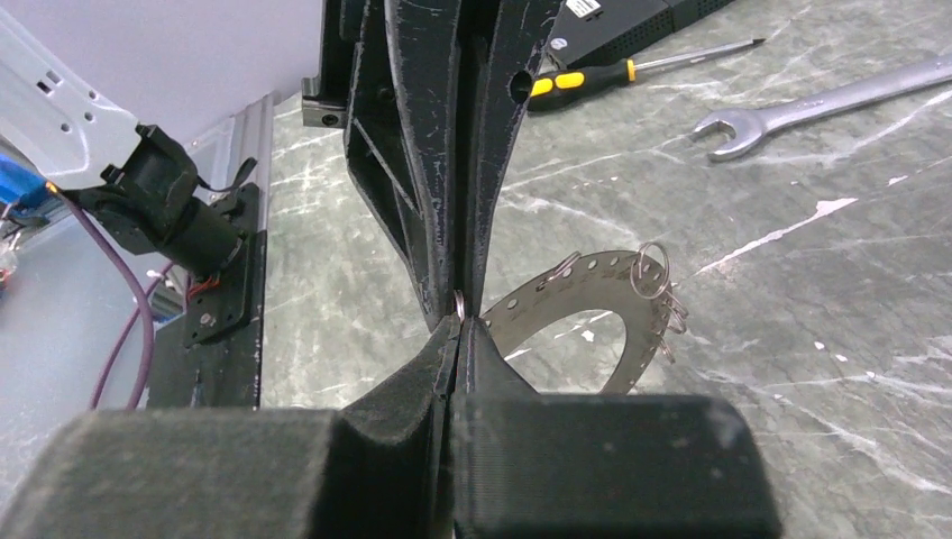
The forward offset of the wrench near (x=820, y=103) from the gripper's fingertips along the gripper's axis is 21 cm.
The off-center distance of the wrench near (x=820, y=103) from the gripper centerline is 23 cm to the right.
